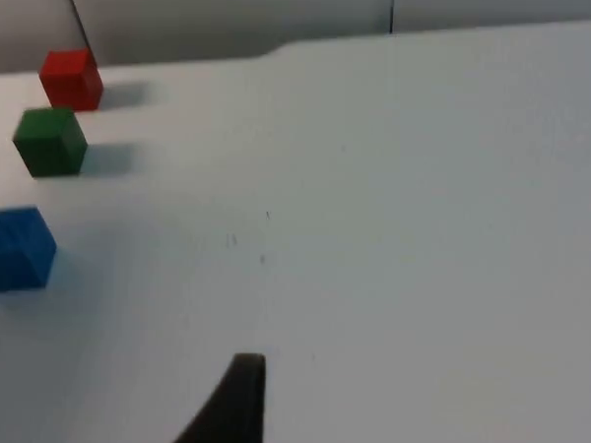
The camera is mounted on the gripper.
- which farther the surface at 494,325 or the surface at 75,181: surface at 75,181
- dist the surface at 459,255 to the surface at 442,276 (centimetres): 2.8
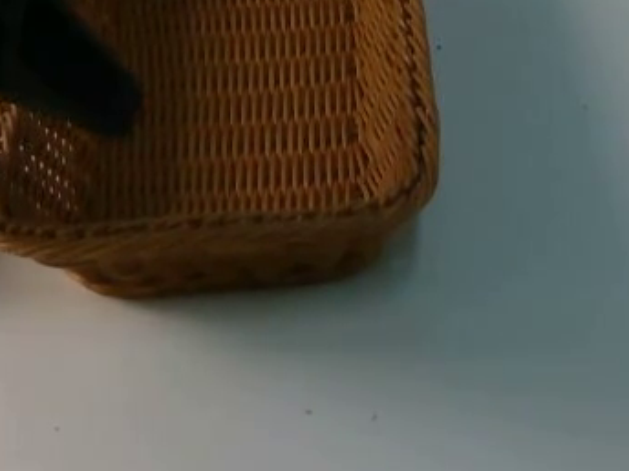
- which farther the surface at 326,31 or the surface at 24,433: surface at 326,31
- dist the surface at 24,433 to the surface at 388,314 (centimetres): 16.2
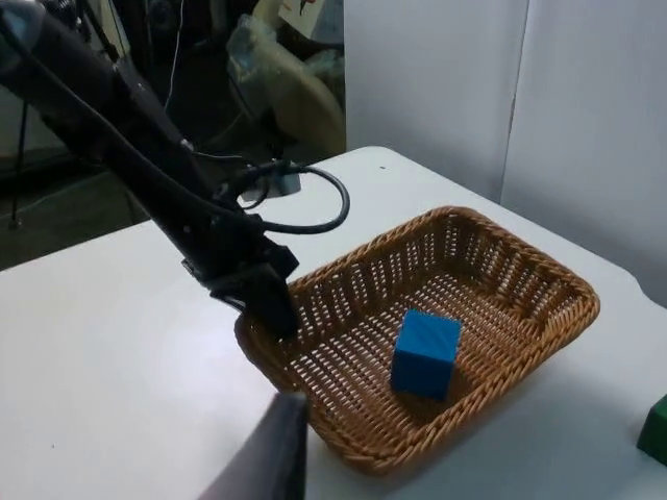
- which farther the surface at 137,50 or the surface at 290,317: surface at 137,50
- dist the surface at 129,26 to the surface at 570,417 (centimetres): 196.5
